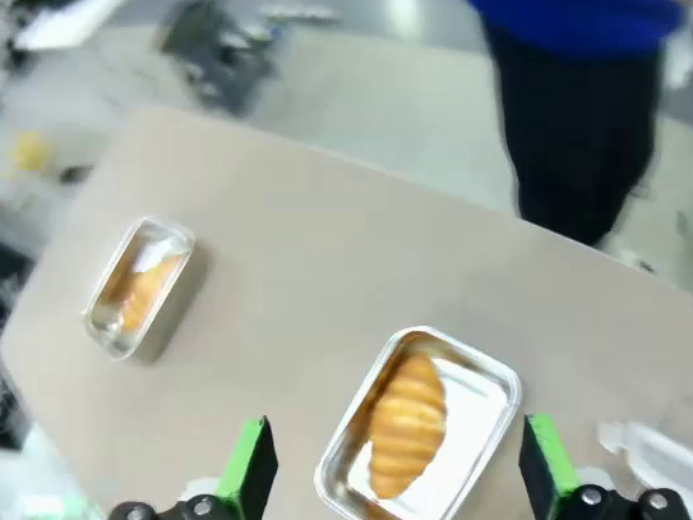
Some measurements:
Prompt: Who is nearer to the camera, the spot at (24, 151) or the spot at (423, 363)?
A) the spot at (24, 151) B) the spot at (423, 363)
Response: B)

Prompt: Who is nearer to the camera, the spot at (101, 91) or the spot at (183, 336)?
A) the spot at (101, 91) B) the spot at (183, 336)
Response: B)

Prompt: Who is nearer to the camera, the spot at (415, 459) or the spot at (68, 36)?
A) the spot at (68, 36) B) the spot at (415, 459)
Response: B)

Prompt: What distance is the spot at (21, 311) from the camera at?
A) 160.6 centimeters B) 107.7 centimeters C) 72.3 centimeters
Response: C)

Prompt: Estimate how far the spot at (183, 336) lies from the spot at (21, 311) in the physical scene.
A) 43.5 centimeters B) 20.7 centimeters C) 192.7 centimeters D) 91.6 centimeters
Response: A)

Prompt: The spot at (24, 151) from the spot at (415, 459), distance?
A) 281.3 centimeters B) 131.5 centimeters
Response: A)

